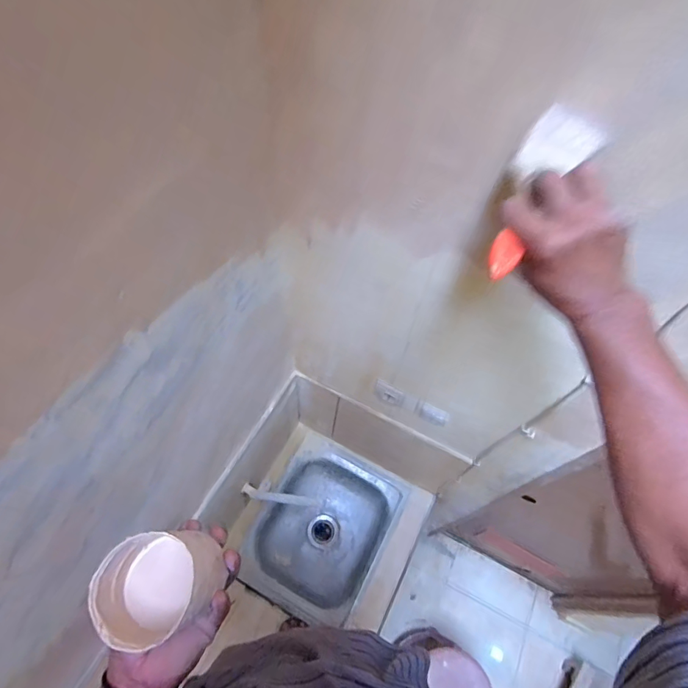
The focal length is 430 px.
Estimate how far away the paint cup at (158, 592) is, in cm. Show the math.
Endpoints: (88, 587), (225, 587)
True size ≈ 12.6 cm
Size in pixels = 225 - 88 = 137 px
Depth = focal length × true size / size in pixels = 430 × 12.6 / 137 = 39.5 cm
